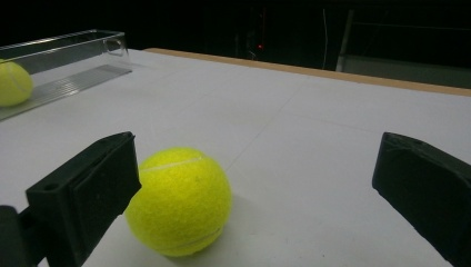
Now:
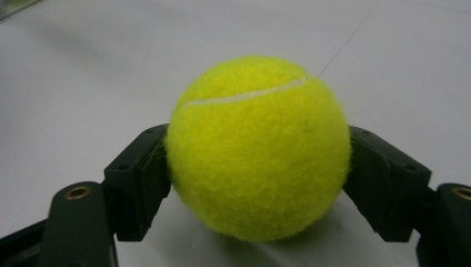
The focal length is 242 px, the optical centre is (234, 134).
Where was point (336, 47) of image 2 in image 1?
[248, 142]
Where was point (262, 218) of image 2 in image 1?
[174, 229]
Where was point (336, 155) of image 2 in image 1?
[214, 194]
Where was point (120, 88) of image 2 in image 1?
hidden
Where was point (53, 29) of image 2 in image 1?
[39, 130]
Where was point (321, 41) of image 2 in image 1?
[239, 139]
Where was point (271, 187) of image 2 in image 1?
[178, 208]
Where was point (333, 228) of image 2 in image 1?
[234, 255]
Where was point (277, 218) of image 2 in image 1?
[183, 229]
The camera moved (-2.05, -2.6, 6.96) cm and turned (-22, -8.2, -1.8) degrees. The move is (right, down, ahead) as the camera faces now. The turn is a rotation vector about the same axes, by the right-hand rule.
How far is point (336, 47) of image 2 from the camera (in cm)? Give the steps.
Same point in image 1: (248, 142)
Lens distortion: small
With the camera's turn undone = (248, 142) rotated by (22, 8.2, 1.8) degrees = (287, 46)
Shift in x = 287 - 336 = -49 px
Pixels from centre = 287 - 234 = 53 px
Depth = (focal length × move right - pixels from centre × move ahead) / shift = (242 × (-2.05) - 53 × 6.96) / (-49) = (-496.1 - 368.88) / (-49) = -864.98 / (-49) = 17.7 cm
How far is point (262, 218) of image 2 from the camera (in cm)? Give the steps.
Same point in image 1: (174, 229)
Lens distortion: small
With the camera's turn undone = (174, 229) rotated by (22, 8.2, 1.8) degrees = (212, 129)
Shift in y = 129 - 218 = -89 px
Pixels from centre = 129 - 134 = -5 px
Depth = (focal length × move down - pixels from centre × move ahead) / shift = (242 × (-2.6) - (-5) × 6.96) / (-89) = (-629.2 - (-34.8)) / (-89) = -594.4 / (-89) = 6.7 cm
